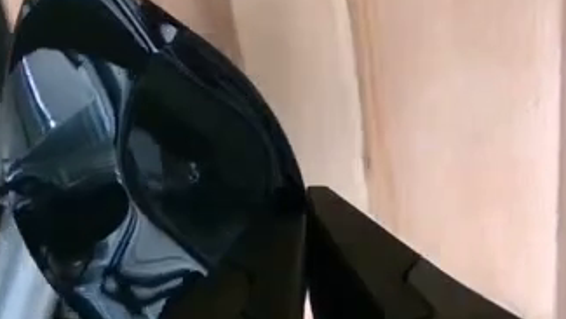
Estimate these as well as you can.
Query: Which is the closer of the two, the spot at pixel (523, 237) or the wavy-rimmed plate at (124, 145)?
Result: wavy-rimmed plate at (124, 145)
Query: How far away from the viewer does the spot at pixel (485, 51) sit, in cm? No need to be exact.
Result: 14
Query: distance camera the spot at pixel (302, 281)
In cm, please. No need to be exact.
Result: 7
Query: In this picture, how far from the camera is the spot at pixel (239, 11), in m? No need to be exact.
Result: 0.16
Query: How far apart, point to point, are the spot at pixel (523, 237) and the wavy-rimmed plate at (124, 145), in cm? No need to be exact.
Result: 11
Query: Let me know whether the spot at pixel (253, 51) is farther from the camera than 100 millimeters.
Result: Yes
